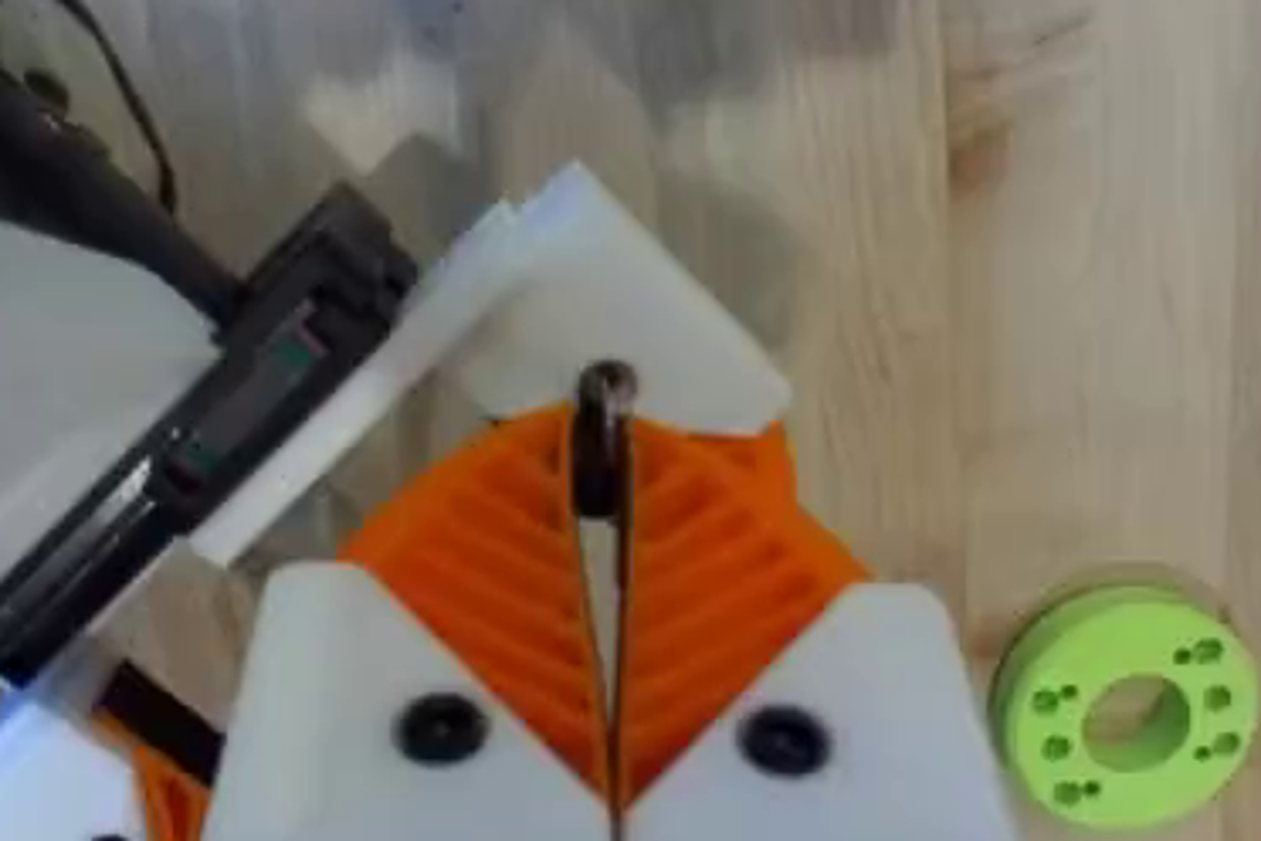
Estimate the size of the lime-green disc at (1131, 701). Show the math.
Actual span ≈ 8.6 cm
Opposite edges: (1035, 798), (1215, 618)
Span in pixels = √((1215 − 1035)² + (798 − 618)²) = 255 px
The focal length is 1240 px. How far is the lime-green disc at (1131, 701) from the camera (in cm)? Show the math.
Distance = focal length × actual span ÷ span in pixels = 1240 × 8.6 ÷ 255 = 41.8 cm
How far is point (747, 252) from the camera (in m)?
0.386
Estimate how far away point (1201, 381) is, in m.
0.408
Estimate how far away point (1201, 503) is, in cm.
42.1
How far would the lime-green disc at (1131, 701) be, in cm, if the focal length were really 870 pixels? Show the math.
Distance = focal length × actual span ÷ span in pixels = 870 × 8.6 ÷ 255 = 29.3 cm
